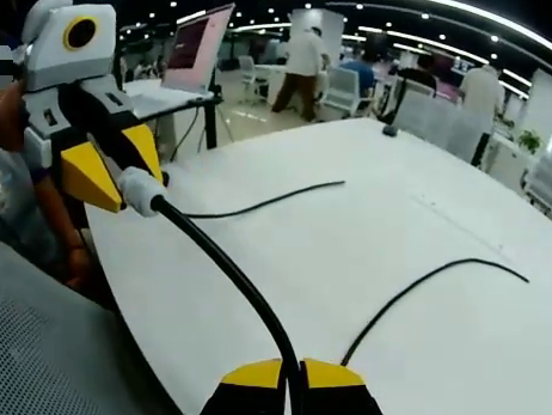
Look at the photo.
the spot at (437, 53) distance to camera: 229 cm
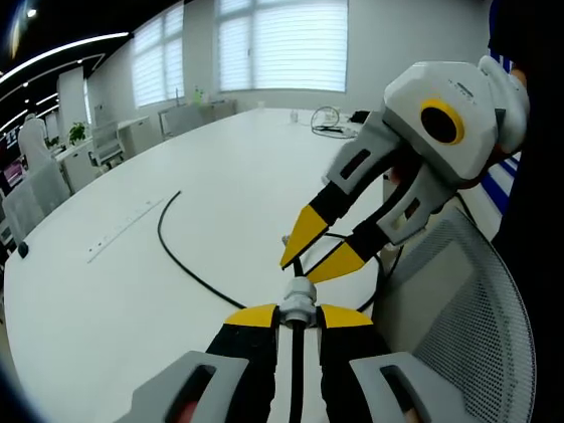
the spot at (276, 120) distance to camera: 145 cm
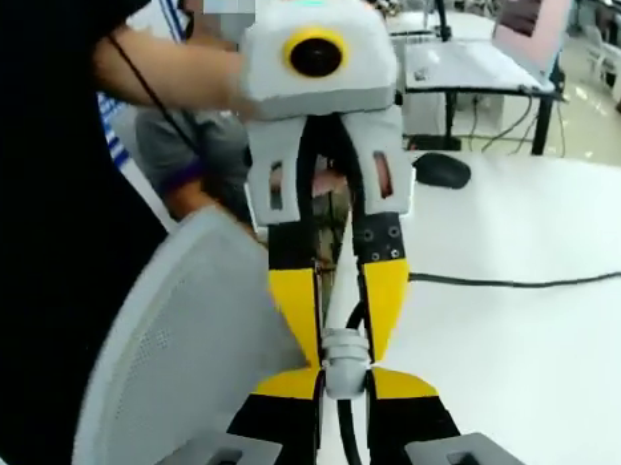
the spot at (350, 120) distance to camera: 14 cm
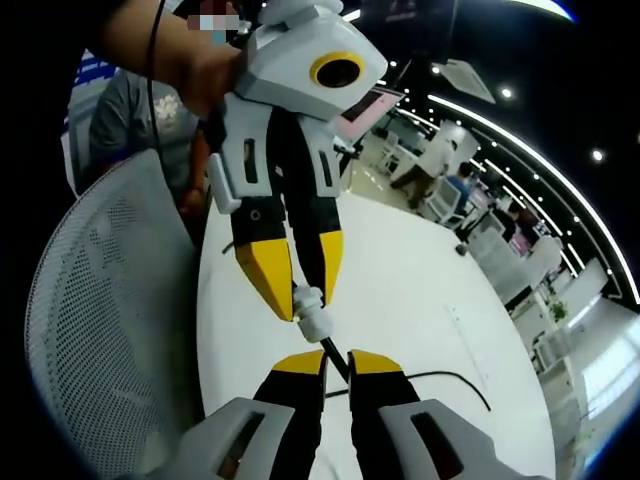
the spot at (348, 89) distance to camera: 10 cm
